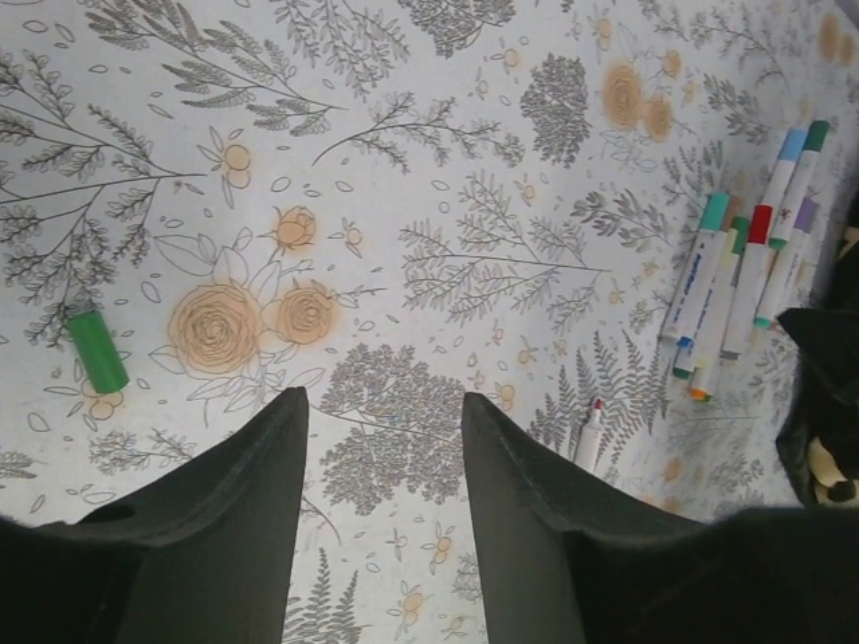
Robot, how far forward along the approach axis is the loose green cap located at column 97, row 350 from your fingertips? 0.049m
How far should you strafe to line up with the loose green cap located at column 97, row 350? left 0.109m
